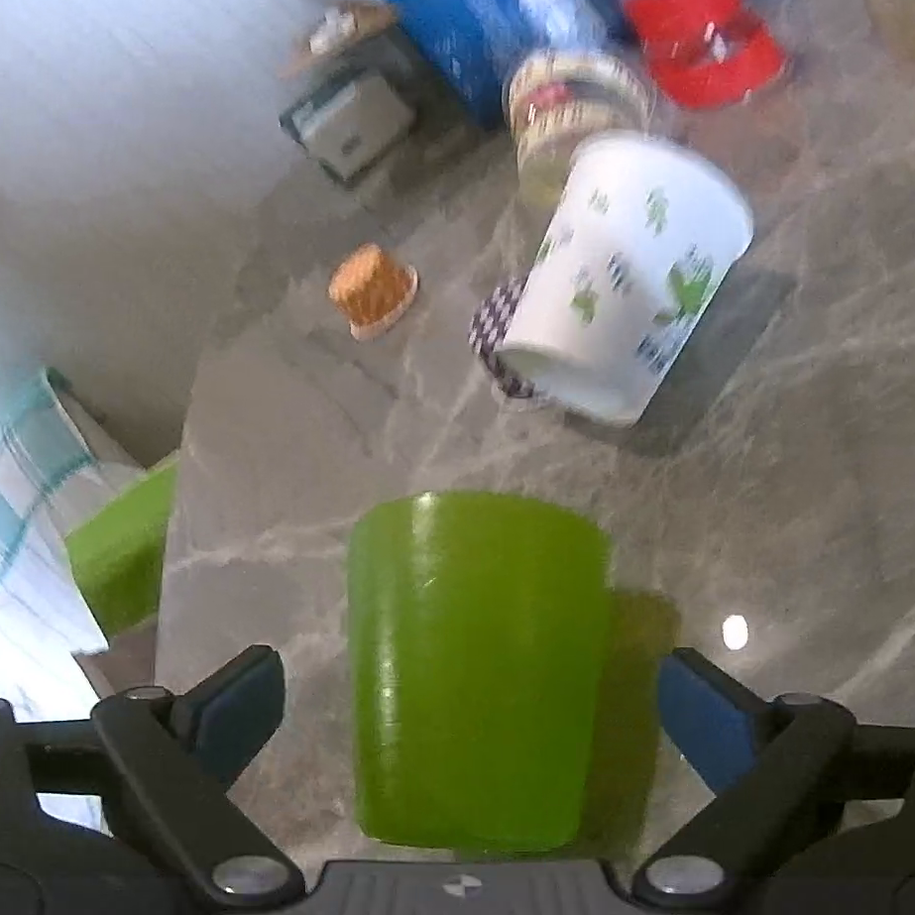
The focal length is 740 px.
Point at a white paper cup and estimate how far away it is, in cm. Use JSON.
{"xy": [648, 227], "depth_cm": 22.4}
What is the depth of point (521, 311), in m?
0.242
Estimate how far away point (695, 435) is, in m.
0.242
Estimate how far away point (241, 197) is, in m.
0.732
